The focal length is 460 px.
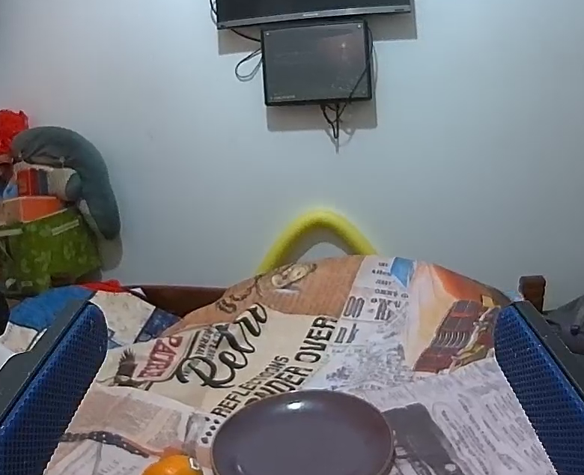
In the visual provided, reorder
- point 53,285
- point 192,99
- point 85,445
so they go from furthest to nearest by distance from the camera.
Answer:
1. point 192,99
2. point 53,285
3. point 85,445

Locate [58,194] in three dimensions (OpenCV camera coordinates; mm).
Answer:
(-965, -155, 1745)

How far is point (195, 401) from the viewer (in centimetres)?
57.1

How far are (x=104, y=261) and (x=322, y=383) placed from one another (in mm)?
1670

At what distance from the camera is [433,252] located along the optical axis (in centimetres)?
174.6

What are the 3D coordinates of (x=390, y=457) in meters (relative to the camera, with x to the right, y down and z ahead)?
(0.098, 0.228, 0.431)

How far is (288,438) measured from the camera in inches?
19.57

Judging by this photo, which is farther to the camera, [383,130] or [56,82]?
[56,82]

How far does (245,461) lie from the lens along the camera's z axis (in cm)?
46.4

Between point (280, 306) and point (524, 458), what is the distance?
53.3 cm

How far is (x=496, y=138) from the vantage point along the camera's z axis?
158.3cm

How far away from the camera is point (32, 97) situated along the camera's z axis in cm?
189.0

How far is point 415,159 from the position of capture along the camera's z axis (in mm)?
1660

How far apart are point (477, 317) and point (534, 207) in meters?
1.084

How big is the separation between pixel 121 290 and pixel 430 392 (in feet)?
3.250

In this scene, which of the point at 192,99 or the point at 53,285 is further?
the point at 192,99

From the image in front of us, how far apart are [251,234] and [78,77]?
3.422ft

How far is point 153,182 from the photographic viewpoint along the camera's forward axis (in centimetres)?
187.6

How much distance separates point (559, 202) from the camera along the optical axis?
1.600 meters

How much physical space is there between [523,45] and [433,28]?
355mm

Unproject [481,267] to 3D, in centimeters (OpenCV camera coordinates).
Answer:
(74.5, 13.1, 172.7)

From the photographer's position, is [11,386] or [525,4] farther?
[525,4]

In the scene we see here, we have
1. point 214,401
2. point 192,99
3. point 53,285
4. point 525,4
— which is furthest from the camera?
point 192,99
